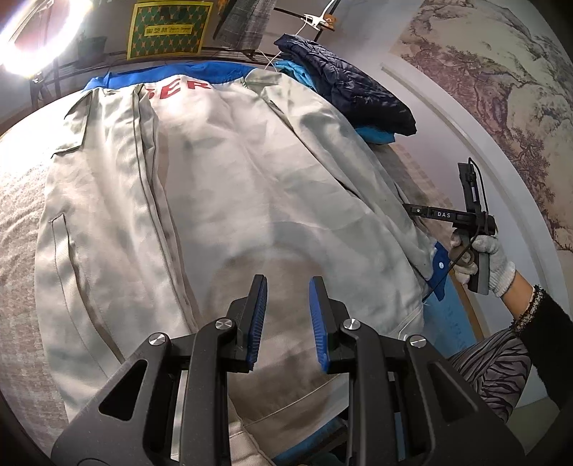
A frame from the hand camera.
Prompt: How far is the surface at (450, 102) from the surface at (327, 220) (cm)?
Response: Around 118.3 cm.

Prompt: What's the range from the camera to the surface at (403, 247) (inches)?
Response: It's about 12.7 in away.

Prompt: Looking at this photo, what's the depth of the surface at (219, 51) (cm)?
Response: It's 83.0 cm away.

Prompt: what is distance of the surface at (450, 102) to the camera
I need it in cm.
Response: It's 80.6 cm away.

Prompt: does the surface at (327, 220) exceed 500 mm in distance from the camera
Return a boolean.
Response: false

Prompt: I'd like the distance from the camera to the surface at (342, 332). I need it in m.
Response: Maybe 0.076 m.

